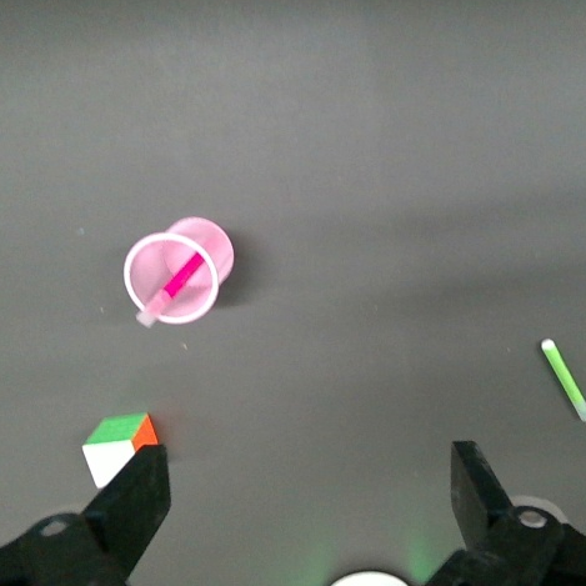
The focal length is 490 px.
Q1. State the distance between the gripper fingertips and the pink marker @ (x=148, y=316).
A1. About 0.359 m

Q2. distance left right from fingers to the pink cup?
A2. Left: 0.190 m

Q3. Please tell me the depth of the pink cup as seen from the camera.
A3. About 0.520 m

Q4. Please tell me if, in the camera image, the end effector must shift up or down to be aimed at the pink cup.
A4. Up

